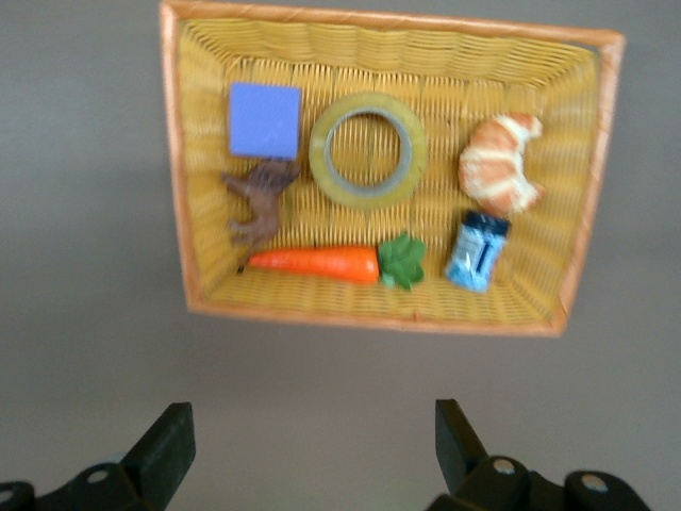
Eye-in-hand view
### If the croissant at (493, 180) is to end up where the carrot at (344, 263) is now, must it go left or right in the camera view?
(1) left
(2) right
1

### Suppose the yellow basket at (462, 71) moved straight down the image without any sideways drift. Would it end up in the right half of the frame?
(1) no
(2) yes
2

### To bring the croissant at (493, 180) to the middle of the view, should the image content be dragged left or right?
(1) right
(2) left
2

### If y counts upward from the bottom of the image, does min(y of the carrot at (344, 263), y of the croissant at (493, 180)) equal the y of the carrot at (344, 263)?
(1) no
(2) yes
2

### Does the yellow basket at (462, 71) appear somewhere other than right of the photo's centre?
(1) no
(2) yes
1

